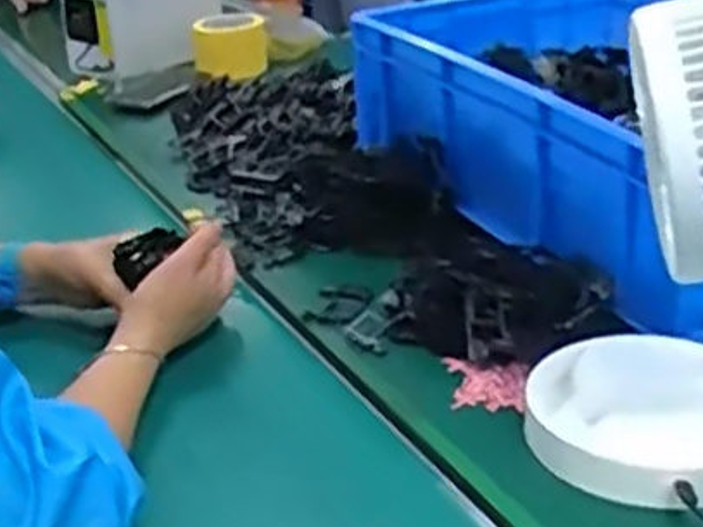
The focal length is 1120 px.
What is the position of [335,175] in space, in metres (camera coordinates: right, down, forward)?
(-0.016, -0.082, 1.061)

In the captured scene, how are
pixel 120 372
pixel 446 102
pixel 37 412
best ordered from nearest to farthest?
pixel 37 412 < pixel 120 372 < pixel 446 102

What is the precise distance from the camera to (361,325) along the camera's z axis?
88.7 cm

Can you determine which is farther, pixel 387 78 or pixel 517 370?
pixel 387 78

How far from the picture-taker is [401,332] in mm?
893

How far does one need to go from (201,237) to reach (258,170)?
0.932ft

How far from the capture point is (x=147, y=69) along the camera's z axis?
60.62 inches

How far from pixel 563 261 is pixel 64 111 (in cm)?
65.3

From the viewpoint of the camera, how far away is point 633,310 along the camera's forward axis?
2.804ft

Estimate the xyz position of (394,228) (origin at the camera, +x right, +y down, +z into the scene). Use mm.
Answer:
(37, -30, 1015)

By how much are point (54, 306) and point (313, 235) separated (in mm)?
240

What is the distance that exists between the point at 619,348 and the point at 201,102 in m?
0.66

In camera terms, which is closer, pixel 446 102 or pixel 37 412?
pixel 37 412

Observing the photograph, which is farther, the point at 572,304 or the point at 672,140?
the point at 572,304

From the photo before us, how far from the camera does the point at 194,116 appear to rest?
4.211 feet

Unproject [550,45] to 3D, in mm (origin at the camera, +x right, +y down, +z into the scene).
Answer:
(205, -226, 1211)

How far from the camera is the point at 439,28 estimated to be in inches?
46.27

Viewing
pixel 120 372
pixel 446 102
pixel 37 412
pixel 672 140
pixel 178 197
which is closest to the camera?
pixel 672 140

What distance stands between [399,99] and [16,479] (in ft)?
1.87

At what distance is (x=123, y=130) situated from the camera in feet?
4.34

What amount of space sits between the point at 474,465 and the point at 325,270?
32.1 centimetres

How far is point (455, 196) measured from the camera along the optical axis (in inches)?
41.19

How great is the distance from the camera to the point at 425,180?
3.378ft
